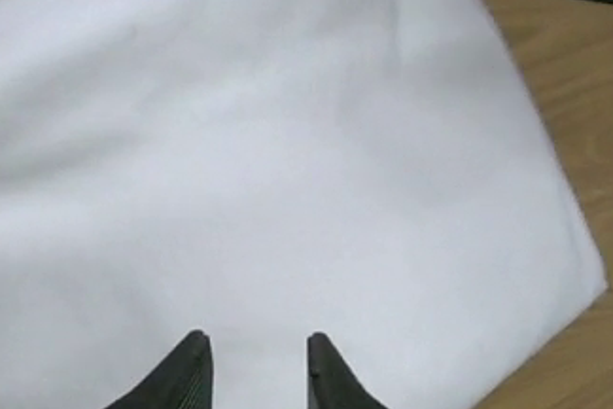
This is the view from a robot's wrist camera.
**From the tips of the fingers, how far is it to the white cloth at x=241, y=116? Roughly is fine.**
12cm

